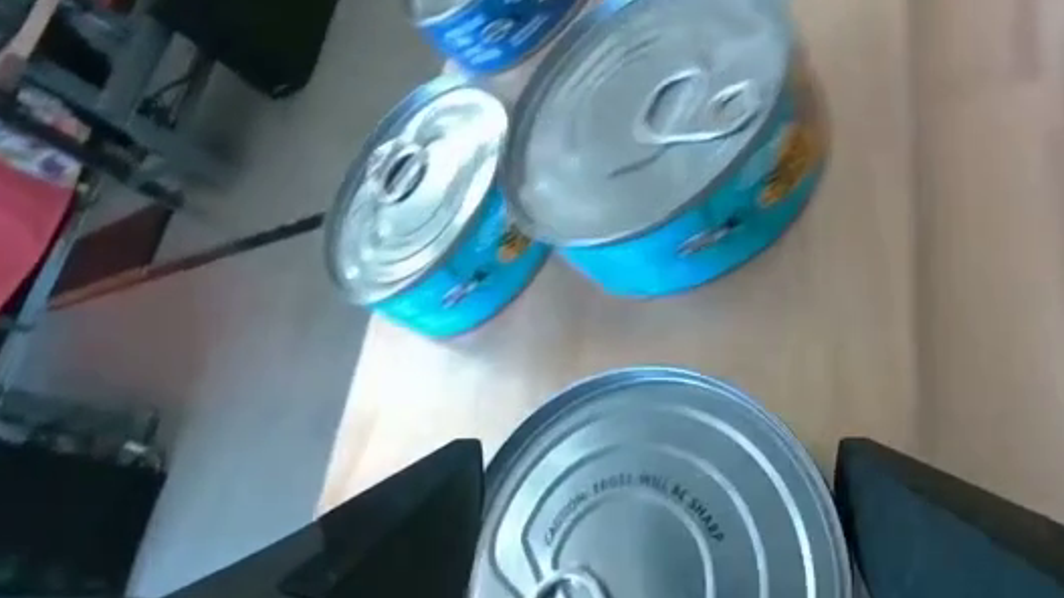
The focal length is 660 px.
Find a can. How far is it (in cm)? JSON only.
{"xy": [431, 257], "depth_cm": 19.2}
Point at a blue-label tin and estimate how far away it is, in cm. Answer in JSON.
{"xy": [669, 142], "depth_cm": 15.5}
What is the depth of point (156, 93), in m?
2.930
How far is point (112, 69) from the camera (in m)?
2.629
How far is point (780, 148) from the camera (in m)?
0.147
